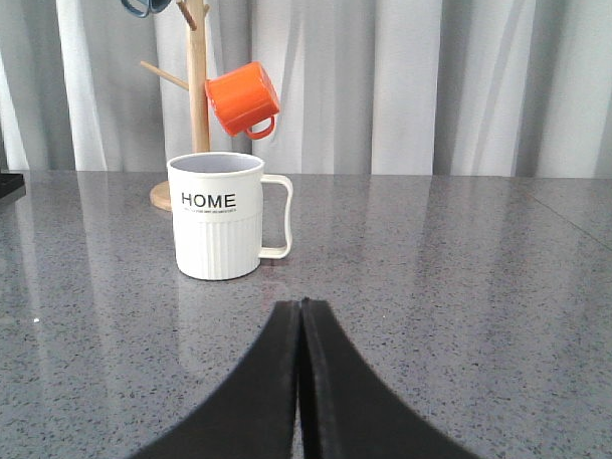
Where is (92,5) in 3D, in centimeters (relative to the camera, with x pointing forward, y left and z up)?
(67.3, 29.2, 30.7)

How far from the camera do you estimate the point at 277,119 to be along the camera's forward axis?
729 millimetres

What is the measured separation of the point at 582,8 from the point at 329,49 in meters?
0.35

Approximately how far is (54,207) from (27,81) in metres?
0.25

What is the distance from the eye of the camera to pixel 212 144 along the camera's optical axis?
2.454 feet

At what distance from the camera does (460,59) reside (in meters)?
0.72

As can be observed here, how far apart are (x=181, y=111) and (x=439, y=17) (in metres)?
0.39

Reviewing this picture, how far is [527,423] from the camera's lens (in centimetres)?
28.2

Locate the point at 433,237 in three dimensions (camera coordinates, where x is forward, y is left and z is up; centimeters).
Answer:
(53.2, -13.6, -0.8)

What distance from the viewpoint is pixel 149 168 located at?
0.78m

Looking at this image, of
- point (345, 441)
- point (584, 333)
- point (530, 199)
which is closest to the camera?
point (345, 441)

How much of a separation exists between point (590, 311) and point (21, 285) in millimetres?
459

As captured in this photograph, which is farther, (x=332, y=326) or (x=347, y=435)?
(x=332, y=326)

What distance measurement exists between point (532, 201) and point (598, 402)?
401mm

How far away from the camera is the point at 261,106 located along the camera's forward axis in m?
0.57

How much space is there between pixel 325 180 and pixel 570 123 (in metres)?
0.38

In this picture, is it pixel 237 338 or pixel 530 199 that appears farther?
pixel 530 199

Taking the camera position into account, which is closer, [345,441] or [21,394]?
[345,441]

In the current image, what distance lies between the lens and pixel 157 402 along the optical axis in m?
0.29

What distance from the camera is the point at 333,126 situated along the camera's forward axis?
74.3 centimetres

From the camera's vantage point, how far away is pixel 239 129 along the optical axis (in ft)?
1.93

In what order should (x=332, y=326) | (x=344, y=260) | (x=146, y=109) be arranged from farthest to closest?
(x=146, y=109) → (x=344, y=260) → (x=332, y=326)

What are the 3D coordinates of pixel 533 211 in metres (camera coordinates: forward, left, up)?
(0.621, -0.281, 0.023)
